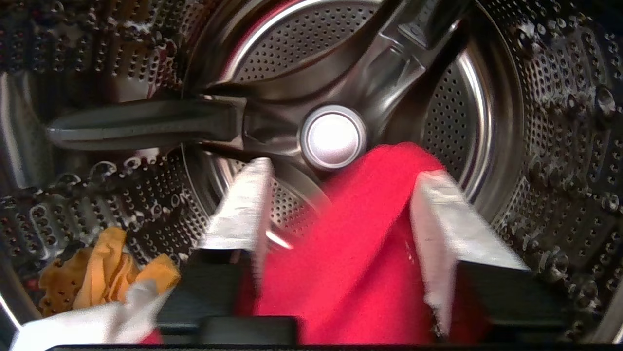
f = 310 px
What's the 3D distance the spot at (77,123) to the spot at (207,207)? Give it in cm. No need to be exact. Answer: 27 centimeters
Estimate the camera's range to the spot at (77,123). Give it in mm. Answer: 358 millimeters
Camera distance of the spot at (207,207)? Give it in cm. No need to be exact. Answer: 58 centimeters
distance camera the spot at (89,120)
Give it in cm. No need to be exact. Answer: 37 centimeters
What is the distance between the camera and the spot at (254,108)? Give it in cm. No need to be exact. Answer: 61 centimeters
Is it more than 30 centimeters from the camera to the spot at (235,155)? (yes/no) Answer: yes
